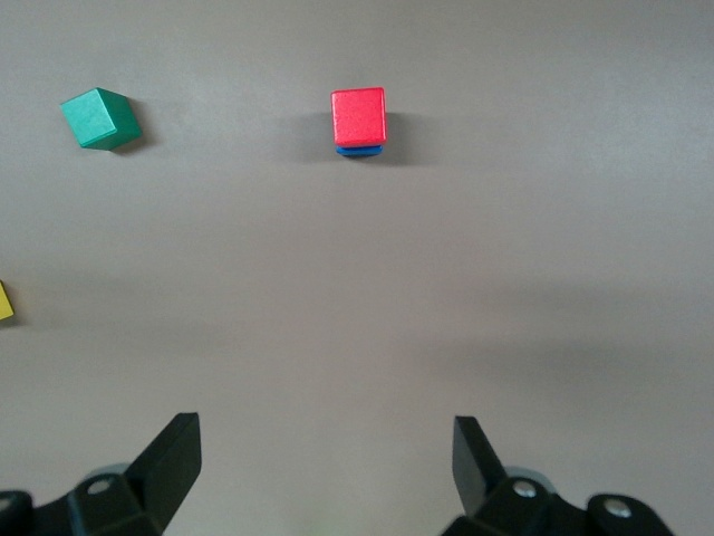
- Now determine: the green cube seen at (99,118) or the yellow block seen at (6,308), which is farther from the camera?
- The yellow block.
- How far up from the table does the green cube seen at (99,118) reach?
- ~5.2 cm.
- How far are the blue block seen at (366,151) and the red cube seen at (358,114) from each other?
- ~6.1 cm.
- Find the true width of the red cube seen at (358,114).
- ~4.9 cm.
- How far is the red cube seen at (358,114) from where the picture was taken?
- ~40.5 cm.
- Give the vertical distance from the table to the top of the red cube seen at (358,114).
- ~9.4 cm.
